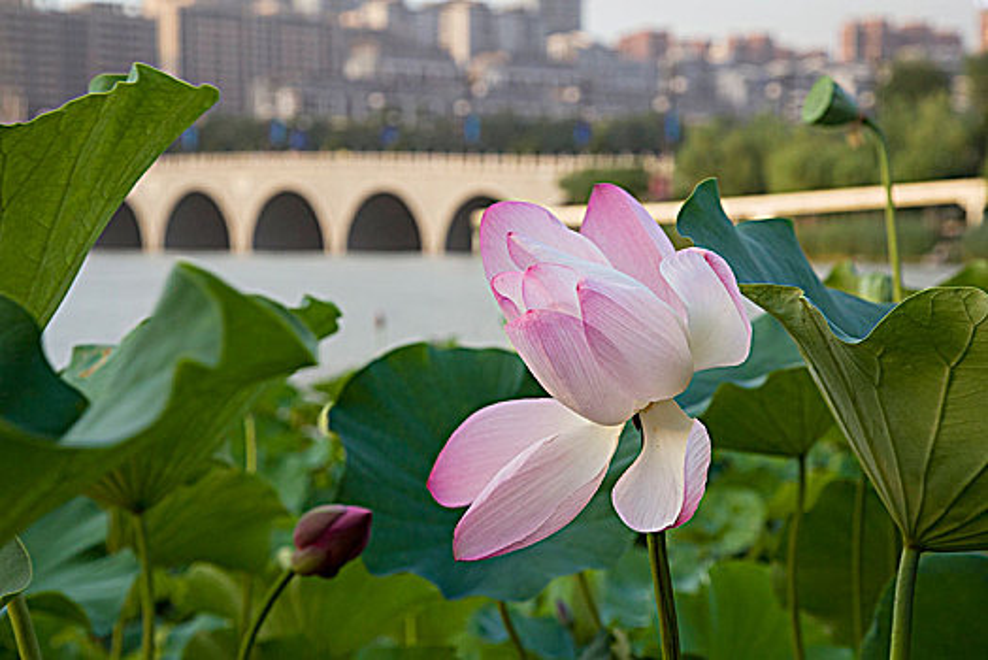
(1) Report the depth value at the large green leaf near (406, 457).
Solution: 1.633 meters.
